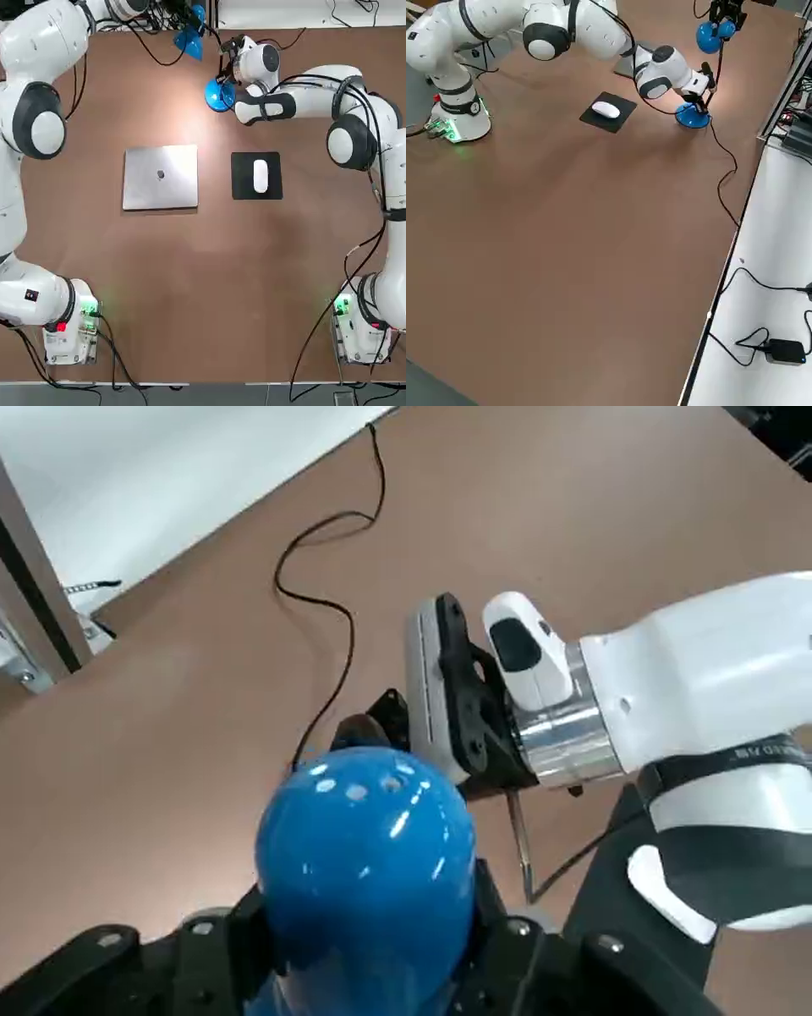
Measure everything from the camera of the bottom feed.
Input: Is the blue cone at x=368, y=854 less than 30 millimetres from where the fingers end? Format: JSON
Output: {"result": false}
